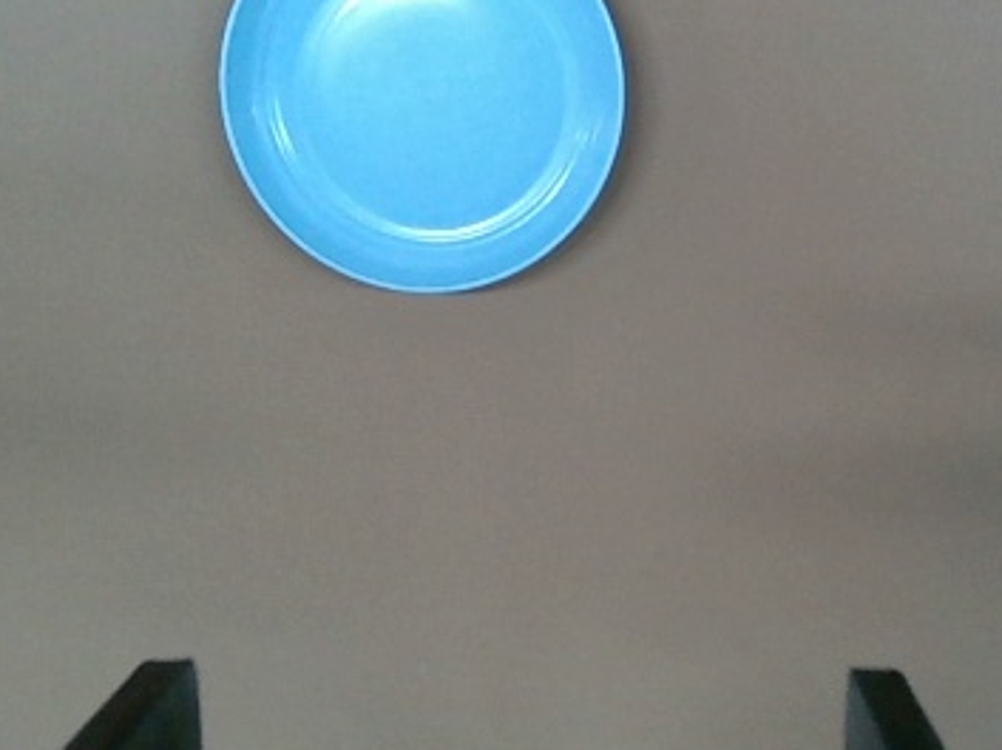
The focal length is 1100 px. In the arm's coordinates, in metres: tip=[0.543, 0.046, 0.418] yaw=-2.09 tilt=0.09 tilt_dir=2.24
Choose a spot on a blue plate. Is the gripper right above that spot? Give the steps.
Blue plate: at (424, 86)
Going straight down, the gripper lands at: (603, 247)
Gap right in the image ≈ -0.088 m
Gap up in the image ≈ 0.084 m
Image right, in the arm's axes = (cos(yaw), sin(yaw)) = (cos(-2.09), sin(-2.09)) = (-0.496, -0.868)
Image up, in the arm's axes = (-sin(yaw), cos(yaw)) = (0.868, -0.496)
Move = gap right × image right + gap up × image up = -0.088 × (-0.496, -0.868) + 0.084 × (0.868, -0.496) = (0.117, 0.035) m
Goal = tip + move = (0.543, 0.046) + (0.117, 0.035) = (0.660, 0.081) m
Distance to move = √(0.117² + 0.035²) = 0.122 m
Lined up (within 0.02 m)? 0.122 ≥ 0.02, so no
